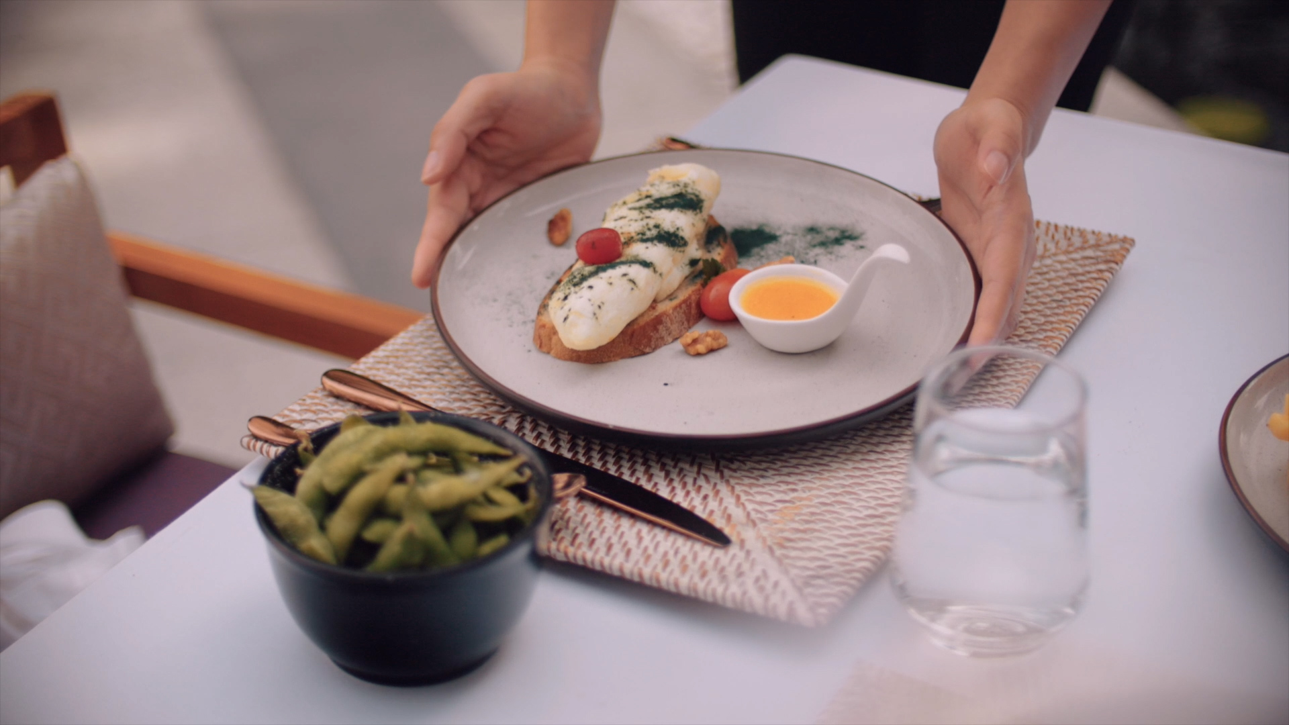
Checking: how far is the black bowl located at (407,601) from my camera right now?
a. 232 mm
b. 474 mm
b. 474 mm
Is the ceramic plate located at (739,370) farther from the camera than the clear drinking glass located at (994,502)?
a. Yes
b. No
a. Yes
Could you check if the copper-handled knife located at (554,462) is closer to the camera than 400 mm?
a. Yes
b. No
b. No
please estimate depth for the woven placemat located at (745,493)
a. 599 mm
b. 381 mm
a. 599 mm
Camera distance of the point at (21,391)?
a. 271 mm
b. 457 mm
c. 770 mm
d. 1299 mm
c. 770 mm
Check whether the point at (323,597) lies at a greater depth than the point at (55,282).
a. Yes
b. No
b. No
